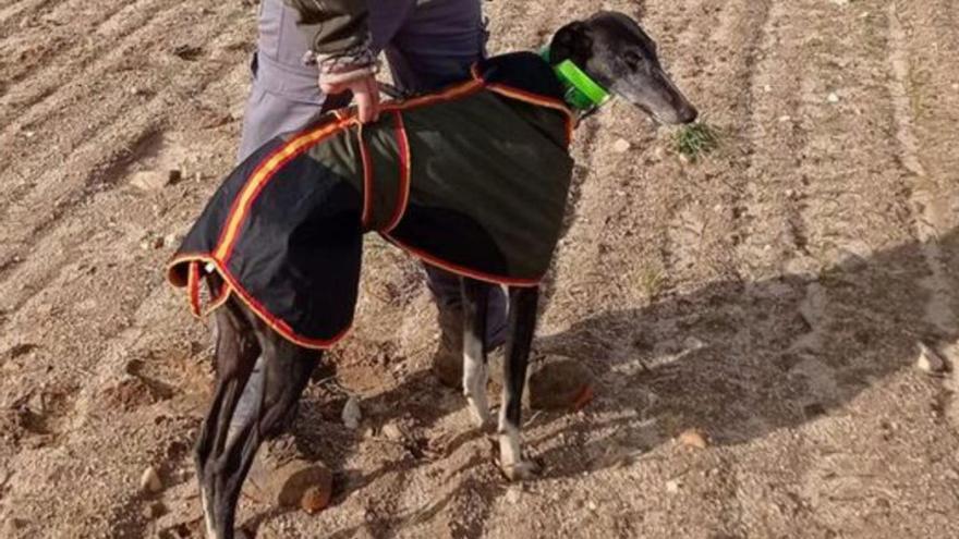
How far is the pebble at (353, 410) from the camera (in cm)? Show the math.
Edges: (352, 395), (352, 429)
True size ~ 11.0 cm
Size in the image = 429 - 395 = 34 px
Focal length ~ 1200 px
Distance = focal length * true size / size in the image = 1200 * 11.0 / 34 = 388.2 cm
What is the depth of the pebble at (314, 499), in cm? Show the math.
Edges: (300, 498), (331, 498)
True size ~ 9.2 cm
Size in the image = 331 - 300 = 31 px
Distance = focal length * true size / size in the image = 1200 * 9.2 / 31 = 356.1 cm
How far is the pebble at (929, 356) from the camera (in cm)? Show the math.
Edges: (916, 344), (947, 368)
True size ~ 13.2 cm
Size in the image = sqrt((947 - 916)**2 + (368 - 344)**2) = 39 px
Distance = focal length * true size / size in the image = 1200 * 13.2 / 39 = 406.2 cm
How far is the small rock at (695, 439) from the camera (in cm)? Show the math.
Edges: (678, 436), (708, 442)
True size ~ 9.8 cm
Size in the image = sqrt((708 - 678)**2 + (442 - 436)**2) = 31 px
Distance = focal length * true size / size in the image = 1200 * 9.8 / 31 = 379.4 cm
